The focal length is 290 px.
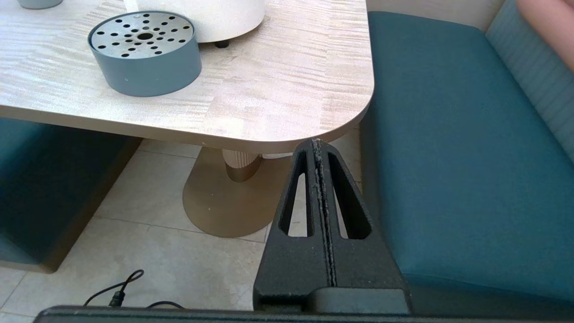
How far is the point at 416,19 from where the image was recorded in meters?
1.097

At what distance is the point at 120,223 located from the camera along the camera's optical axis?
37.35 inches

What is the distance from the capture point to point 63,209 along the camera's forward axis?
84.7 cm

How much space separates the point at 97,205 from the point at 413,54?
3.863 feet

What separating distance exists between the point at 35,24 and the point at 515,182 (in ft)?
3.211

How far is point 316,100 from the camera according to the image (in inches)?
15.78

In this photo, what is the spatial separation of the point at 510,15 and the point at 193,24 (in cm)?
108.5

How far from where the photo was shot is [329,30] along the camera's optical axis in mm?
545

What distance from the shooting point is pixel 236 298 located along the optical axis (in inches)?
31.34

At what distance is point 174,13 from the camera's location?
40.1 cm

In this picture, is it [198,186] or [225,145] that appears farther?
[198,186]

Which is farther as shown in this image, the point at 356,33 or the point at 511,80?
the point at 511,80

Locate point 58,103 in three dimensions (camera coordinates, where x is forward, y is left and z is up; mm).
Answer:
(367, 295, 75)

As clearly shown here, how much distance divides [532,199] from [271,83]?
23.09 inches

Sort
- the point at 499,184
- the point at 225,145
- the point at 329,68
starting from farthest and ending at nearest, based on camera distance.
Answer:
the point at 499,184 → the point at 329,68 → the point at 225,145

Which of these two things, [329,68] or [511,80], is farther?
[511,80]

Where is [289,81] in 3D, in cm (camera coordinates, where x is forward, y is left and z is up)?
(43.0, -0.1, 12.0)

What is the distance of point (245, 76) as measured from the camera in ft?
1.419

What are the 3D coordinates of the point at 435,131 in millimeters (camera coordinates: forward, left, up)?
(710, -361, 76)

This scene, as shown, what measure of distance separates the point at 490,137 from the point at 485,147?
0.041 meters

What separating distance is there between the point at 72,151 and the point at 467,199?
1.033 meters

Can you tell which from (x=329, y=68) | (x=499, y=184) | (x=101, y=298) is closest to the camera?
(x=329, y=68)

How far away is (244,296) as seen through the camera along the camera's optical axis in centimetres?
79.8
